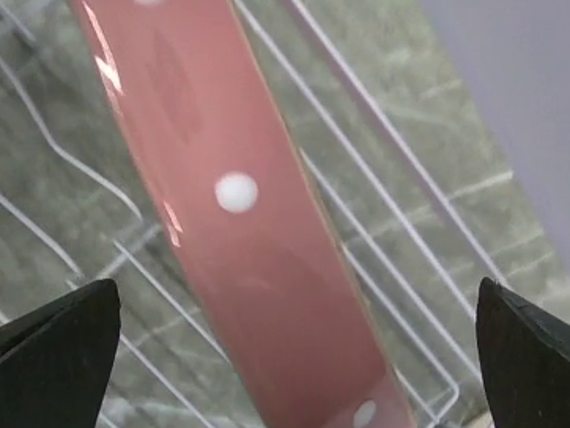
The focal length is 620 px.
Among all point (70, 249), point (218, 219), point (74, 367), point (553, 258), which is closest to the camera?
point (218, 219)

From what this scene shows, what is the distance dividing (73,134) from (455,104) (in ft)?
0.725

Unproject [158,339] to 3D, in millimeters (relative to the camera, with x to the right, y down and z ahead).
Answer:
(-65, 64, 319)

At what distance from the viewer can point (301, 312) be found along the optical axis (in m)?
0.111

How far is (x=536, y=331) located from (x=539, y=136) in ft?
0.914

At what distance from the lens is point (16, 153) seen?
0.296m

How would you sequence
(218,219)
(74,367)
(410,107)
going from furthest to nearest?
(410,107) > (74,367) > (218,219)

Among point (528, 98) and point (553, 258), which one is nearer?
point (528, 98)

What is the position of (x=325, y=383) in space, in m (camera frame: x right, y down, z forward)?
(0.008, 0.032, 0.115)

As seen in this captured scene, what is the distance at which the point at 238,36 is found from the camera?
0.365ft

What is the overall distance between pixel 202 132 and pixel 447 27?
0.295m

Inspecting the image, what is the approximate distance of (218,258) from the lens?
104 mm

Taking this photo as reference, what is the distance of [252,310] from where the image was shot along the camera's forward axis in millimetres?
107

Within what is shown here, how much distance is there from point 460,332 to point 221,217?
30.9 centimetres

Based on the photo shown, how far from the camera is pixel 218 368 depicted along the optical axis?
1.082ft

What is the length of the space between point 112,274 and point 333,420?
0.215 metres

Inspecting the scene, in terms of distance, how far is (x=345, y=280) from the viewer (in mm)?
114

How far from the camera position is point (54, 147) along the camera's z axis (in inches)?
11.87

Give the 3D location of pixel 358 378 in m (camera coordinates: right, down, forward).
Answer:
(0.014, 0.032, 0.119)

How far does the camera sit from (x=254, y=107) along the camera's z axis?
108mm

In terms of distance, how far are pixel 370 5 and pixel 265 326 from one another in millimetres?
289

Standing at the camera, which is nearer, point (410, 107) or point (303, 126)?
point (303, 126)

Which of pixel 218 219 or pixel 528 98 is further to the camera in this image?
pixel 528 98
